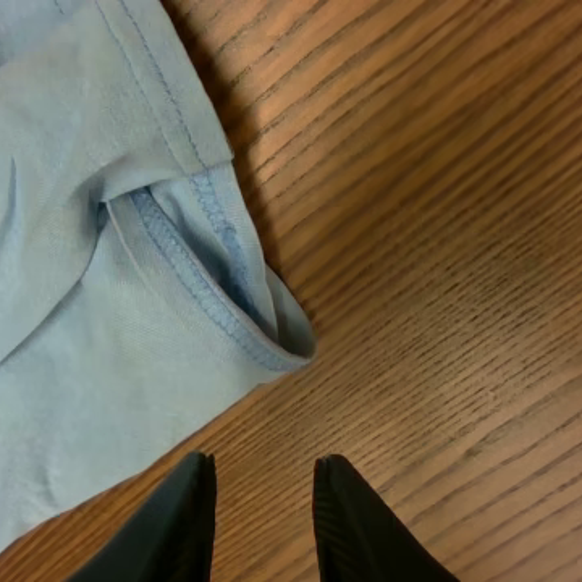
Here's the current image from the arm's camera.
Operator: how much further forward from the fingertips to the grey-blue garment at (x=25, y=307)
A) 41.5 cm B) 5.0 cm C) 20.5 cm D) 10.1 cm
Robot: D)
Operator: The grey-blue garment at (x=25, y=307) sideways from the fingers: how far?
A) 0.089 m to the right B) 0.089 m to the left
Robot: B)
